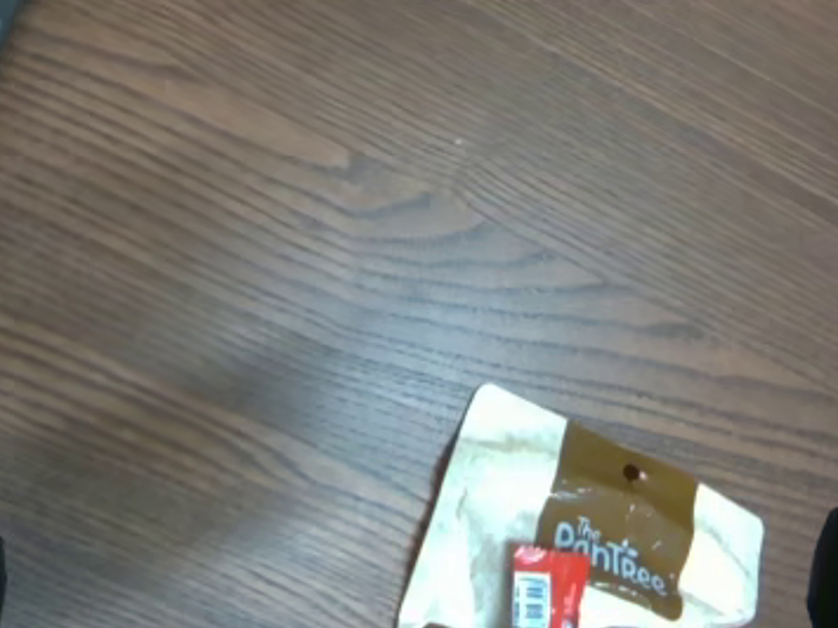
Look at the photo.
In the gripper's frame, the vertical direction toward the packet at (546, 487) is down.
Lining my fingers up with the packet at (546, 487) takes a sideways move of 6.5 centimetres right.
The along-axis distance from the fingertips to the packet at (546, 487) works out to 18.2 centimetres.
